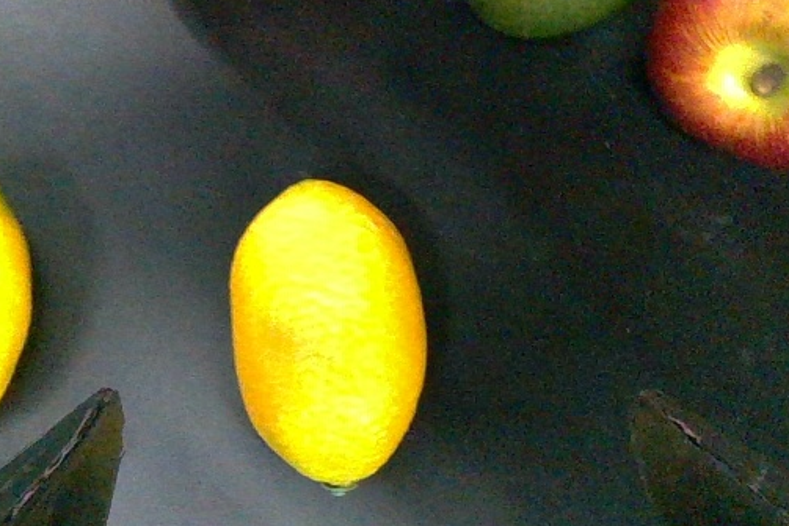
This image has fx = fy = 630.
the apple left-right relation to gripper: right
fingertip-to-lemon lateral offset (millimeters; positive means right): -6
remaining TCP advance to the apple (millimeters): 94
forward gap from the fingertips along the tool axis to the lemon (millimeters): 48
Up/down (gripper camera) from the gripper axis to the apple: up
